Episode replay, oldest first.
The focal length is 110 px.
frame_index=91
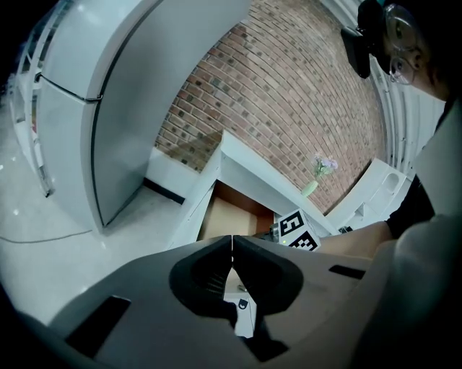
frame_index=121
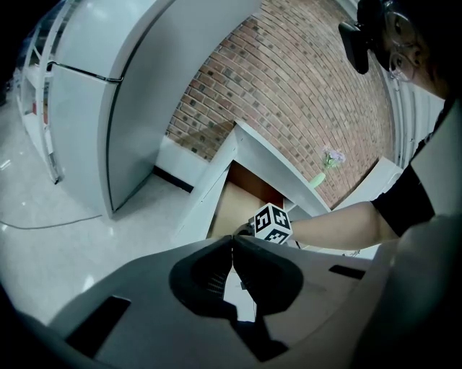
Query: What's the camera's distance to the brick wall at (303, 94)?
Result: Along the camera's viewing axis, the brick wall at (303, 94) is 605 mm out.
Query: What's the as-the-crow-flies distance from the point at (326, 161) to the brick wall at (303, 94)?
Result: Taking depth into account, the point at (326, 161) and the brick wall at (303, 94) are 541 mm apart.
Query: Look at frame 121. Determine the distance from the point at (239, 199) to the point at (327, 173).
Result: A straight line from the point at (239, 199) to the point at (327, 173) would be 1227 mm long.
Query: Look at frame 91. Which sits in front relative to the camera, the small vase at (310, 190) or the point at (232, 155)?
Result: Looking at the small vase at (310, 190) and the point at (232, 155), the camera sits closer to the point at (232, 155).
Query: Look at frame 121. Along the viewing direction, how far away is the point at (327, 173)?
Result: The camera is separated from the point at (327, 173) by 1010 mm.
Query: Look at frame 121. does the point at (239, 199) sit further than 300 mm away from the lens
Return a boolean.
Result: True
